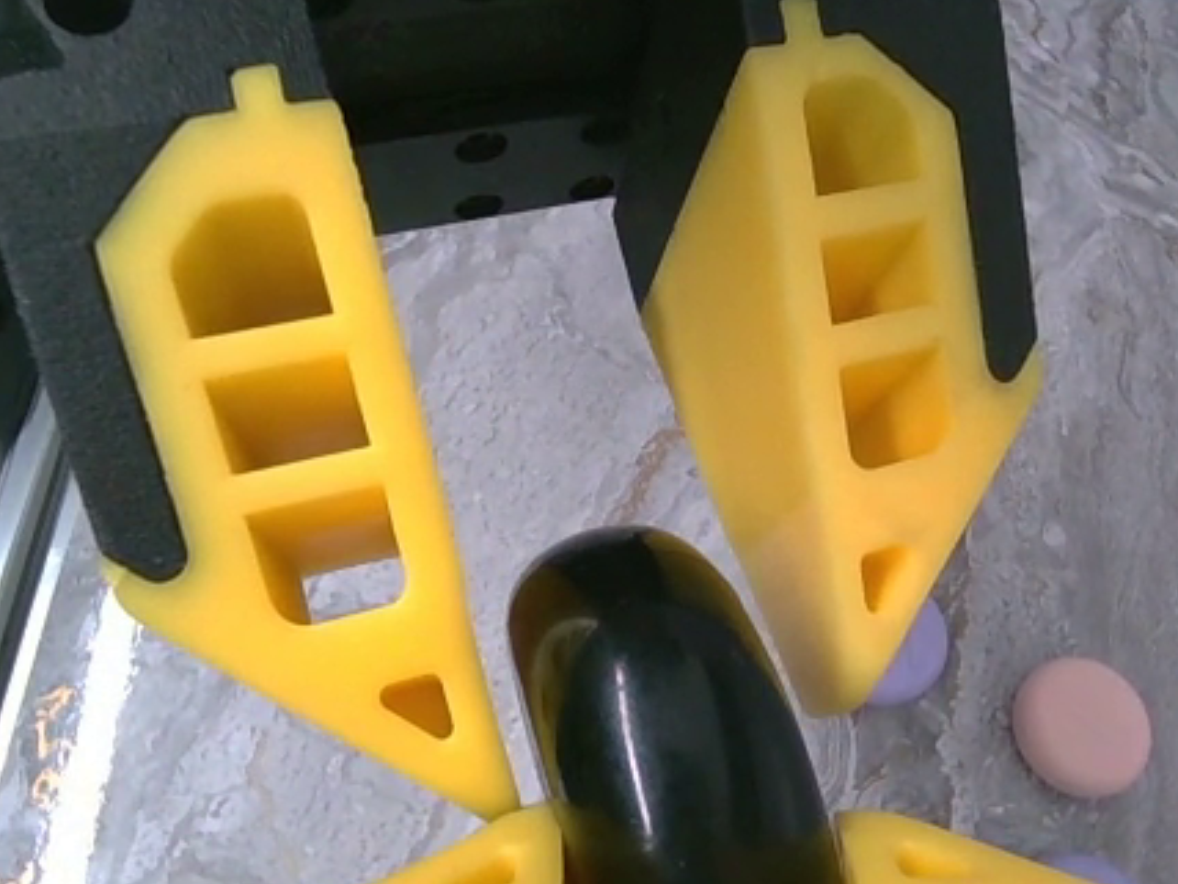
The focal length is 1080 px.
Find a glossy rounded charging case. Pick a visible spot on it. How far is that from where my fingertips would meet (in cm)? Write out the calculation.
Where the fingertips would meet: pixel (712, 868), depth ≈ 9.3 cm
Glossy rounded charging case: pixel (675, 750), depth ≈ 7.9 cm
Forward = object depth - fingertip depth = 7.9 - 9.3 = -1.4 cm
Right of the fingertips ≈ -0.3 cm
Down from the fingertips ≈ -1.4 cm
Distance = √(forward² + right² + down²) = √((-1.4)² + (-0.3)² + (-1.4)²) = 2.0 cm
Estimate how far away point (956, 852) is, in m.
0.08
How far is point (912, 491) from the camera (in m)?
0.10
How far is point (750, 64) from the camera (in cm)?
9.4
